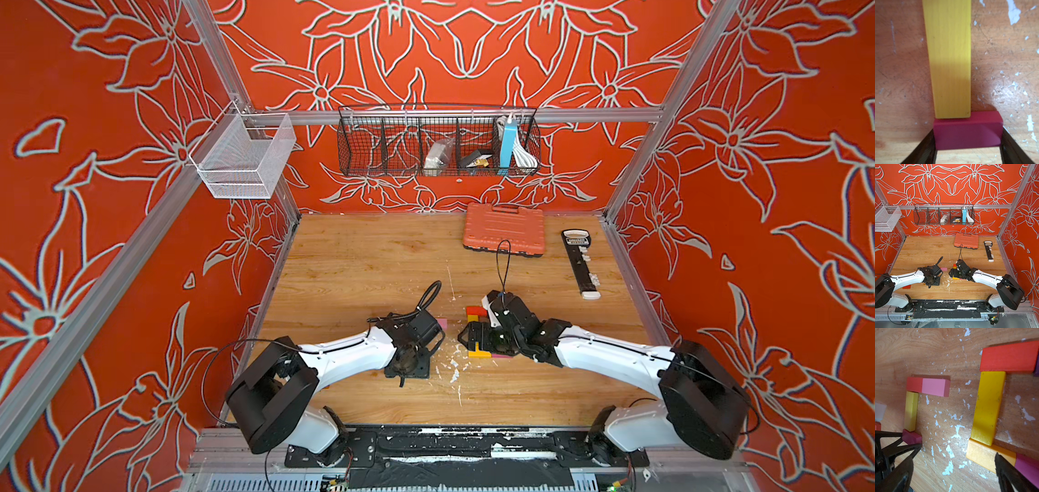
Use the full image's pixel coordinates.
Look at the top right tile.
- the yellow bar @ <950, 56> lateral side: left
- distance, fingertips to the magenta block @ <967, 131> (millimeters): 19
